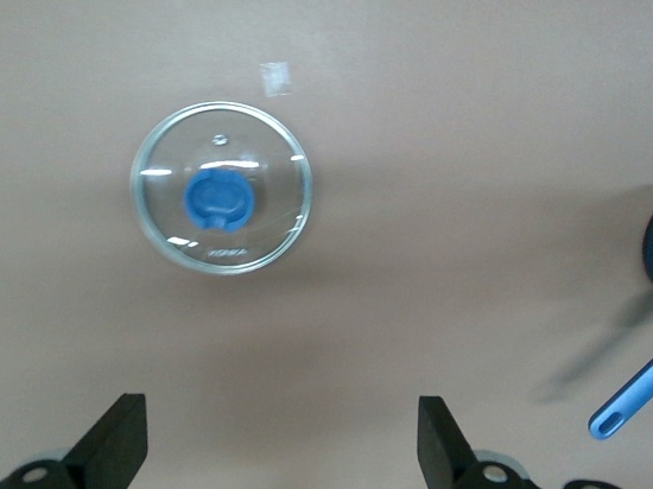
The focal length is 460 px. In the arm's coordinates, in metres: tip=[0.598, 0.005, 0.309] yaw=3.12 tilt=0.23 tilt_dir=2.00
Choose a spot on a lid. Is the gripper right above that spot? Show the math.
Lid: at (221, 178)
Where the gripper would land: (271, 204)
Gap right in the picture ≈ -0.045 m
Gap up in the picture ≈ 0.031 m
Picture right, in the arm's axes = (cos(yaw), sin(yaw)) = (cos(3.12), sin(3.12)) = (-1.000, 0.022)
Picture up, in the arm's axes = (-sin(yaw), cos(yaw)) = (-0.022, -1.000)
Move = gap right · picture right + gap up · picture up = -0.045 · (-1.000, 0.022) + 0.031 · (-0.022, -1.000) = (0.044, -0.032) m
Target = tip + move = (0.598, 0.005) + (0.044, -0.032) = (0.642, -0.027) m
Distance to move = √(0.044² + (-0.032)²) = 0.054 m
Lined up (within 0.02 m)? 0.054 ≥ 0.02, so no
